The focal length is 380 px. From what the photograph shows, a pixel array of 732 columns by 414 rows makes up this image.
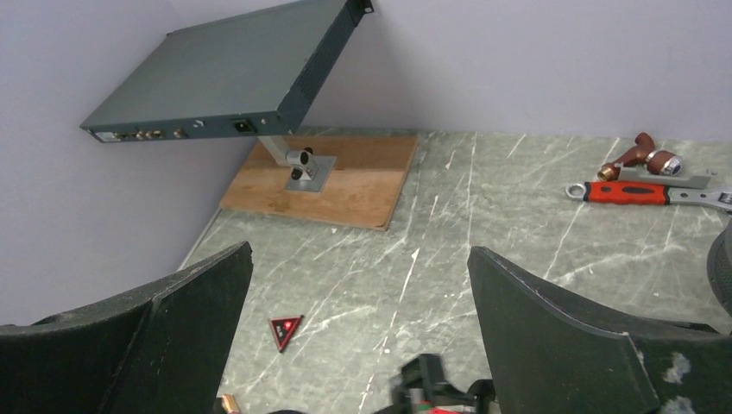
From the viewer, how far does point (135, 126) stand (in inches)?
22.80

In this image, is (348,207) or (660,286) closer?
(660,286)

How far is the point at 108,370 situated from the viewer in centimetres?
7.0

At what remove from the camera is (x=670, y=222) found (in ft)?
1.72

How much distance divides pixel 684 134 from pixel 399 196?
468 mm

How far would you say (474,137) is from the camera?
0.74 meters

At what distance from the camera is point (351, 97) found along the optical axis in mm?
809

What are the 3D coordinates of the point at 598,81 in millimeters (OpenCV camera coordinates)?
(341, -187, 560)

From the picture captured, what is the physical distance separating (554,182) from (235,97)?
0.52m

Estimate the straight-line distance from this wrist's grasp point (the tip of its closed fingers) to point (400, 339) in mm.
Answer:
459

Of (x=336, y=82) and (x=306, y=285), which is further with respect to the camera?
(x=336, y=82)

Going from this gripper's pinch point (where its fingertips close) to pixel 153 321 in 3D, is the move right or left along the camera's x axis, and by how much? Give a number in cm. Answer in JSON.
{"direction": "left", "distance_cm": 4.4}

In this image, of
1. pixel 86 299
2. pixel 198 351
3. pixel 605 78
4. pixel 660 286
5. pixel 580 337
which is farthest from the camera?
pixel 86 299

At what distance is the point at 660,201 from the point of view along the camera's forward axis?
0.54 metres

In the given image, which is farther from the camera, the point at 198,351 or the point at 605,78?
the point at 605,78

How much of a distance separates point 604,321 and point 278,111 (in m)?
0.43

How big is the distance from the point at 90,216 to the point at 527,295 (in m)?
0.84

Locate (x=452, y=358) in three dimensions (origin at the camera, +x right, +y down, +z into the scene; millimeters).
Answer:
(112, 215, 525)

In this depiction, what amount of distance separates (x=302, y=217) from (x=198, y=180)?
311mm

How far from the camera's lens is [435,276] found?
605 mm

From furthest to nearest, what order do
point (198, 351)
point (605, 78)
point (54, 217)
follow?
point (54, 217)
point (605, 78)
point (198, 351)

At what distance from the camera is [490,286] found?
122 millimetres

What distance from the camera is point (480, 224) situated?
2.057 feet

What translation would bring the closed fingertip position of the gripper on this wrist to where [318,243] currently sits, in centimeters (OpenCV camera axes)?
(-9.8, 5.6, 57.8)

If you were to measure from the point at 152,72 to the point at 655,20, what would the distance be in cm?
79.0

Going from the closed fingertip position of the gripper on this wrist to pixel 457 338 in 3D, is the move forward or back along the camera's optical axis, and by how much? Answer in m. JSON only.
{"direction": "forward", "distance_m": 0.388}

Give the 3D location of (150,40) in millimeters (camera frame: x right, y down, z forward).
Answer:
(-452, -336, 755)
